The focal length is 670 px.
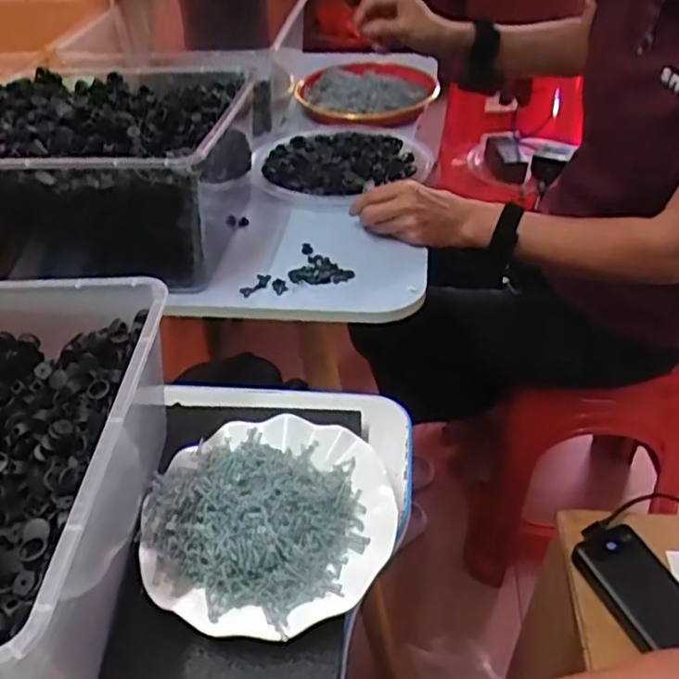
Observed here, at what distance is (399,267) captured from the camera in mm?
697

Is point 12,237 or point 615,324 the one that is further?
point 615,324

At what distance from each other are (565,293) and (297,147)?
429 mm

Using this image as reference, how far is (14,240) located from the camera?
2.140 ft

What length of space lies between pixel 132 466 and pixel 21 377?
12.5cm

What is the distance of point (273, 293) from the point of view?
65.7 cm

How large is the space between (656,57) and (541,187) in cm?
65.6

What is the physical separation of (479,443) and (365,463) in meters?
0.66

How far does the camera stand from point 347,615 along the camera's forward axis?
1.425 ft

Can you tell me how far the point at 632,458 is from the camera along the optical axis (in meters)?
1.33

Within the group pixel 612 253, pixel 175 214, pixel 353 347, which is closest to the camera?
pixel 175 214

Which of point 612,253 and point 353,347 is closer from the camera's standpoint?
point 612,253

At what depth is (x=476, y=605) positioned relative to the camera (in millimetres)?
1176

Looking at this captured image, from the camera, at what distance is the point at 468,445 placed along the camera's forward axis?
1.17 meters

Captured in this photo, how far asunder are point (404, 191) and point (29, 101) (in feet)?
1.39

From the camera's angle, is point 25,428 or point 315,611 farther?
point 25,428

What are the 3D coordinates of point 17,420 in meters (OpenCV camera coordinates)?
(-0.249, 0.063, 0.516)

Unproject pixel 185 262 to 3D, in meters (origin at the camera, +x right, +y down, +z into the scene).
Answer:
(-0.145, -0.073, 0.631)

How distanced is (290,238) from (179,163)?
204 millimetres

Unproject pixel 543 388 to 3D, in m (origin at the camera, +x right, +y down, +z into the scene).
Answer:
(0.285, 0.068, 0.933)

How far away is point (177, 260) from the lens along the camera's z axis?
2.083 feet

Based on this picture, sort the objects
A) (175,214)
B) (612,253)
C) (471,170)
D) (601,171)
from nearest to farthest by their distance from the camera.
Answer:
1. (175,214)
2. (612,253)
3. (601,171)
4. (471,170)

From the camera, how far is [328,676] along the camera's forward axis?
42.4 cm
